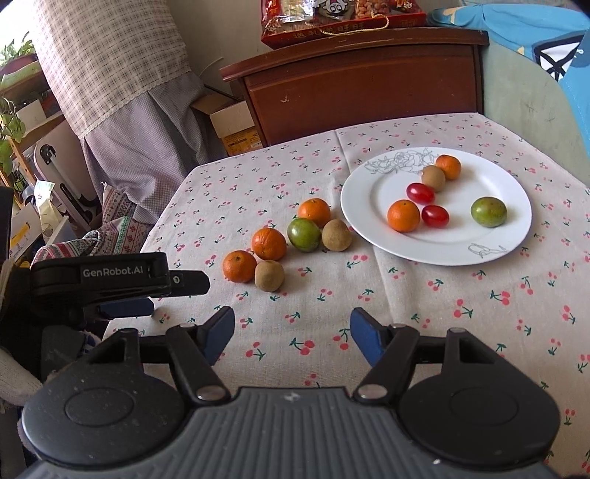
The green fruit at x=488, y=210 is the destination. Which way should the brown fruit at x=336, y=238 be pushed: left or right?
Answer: right
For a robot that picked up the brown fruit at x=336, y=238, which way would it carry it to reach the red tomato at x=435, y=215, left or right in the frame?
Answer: right
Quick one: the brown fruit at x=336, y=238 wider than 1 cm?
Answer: yes
